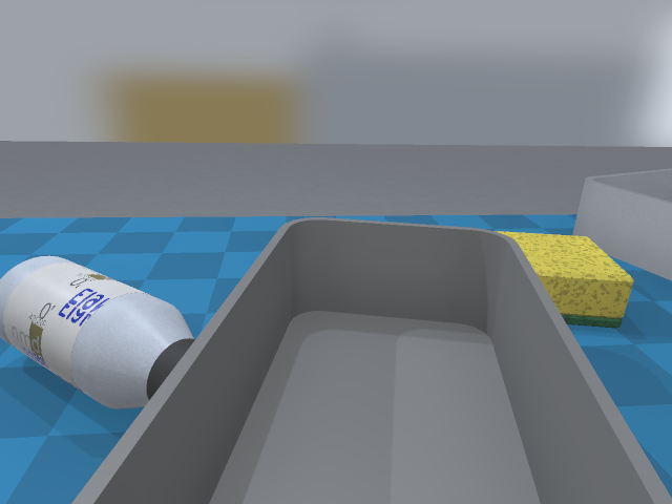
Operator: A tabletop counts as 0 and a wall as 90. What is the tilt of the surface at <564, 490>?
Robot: About 90 deg
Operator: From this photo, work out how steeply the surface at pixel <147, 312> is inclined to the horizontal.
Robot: About 27 deg
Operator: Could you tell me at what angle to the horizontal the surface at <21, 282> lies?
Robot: About 33 deg
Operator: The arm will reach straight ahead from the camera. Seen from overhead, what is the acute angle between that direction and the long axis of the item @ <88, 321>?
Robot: About 58 deg
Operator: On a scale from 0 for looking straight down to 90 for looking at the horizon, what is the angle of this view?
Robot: About 68 deg
